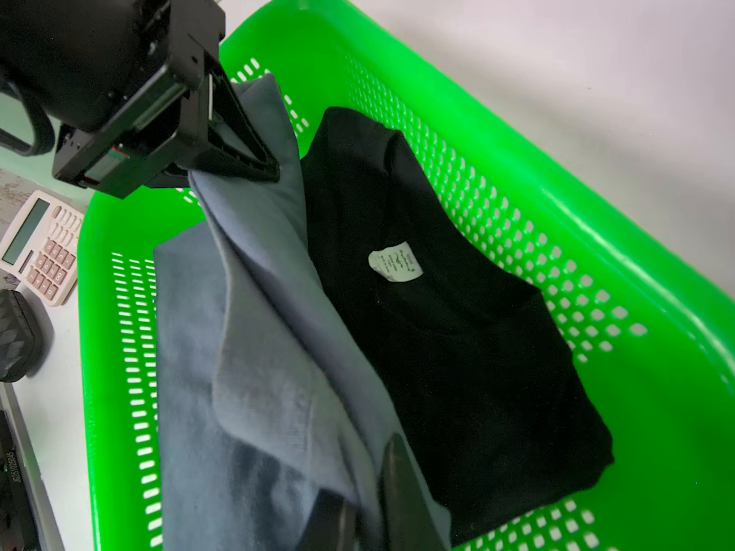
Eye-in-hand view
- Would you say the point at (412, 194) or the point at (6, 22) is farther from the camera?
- The point at (412, 194).
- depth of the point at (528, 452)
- ~16.1 cm.
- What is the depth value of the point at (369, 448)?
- ~8.0 cm.
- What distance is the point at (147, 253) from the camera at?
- ~27.0 cm.
